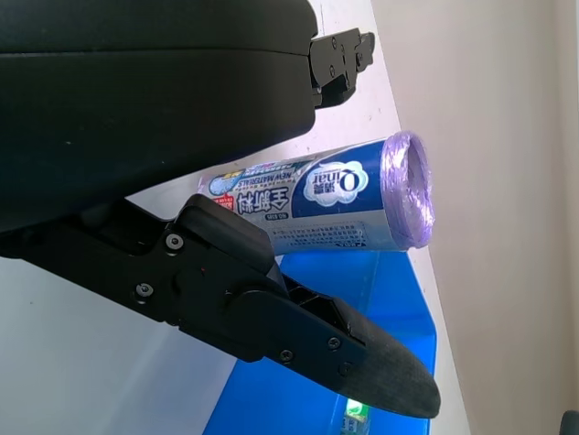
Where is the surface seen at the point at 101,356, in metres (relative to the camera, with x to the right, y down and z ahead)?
(-0.082, 0.060, 0.154)

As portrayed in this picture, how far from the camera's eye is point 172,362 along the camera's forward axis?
0.185m

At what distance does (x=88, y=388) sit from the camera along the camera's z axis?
0.150 metres

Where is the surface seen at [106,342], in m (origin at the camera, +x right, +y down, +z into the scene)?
(-0.080, 0.054, 0.156)

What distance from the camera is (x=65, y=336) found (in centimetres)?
14.3

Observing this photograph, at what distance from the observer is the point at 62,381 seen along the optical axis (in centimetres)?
14.2

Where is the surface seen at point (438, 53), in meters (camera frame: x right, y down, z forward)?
(0.222, -0.244, 0.528)

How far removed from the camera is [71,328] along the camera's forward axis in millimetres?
145

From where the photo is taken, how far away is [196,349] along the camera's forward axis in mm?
198

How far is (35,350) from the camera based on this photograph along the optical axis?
0.134 metres

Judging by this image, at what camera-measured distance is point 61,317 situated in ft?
0.466

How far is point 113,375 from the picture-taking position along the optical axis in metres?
0.159
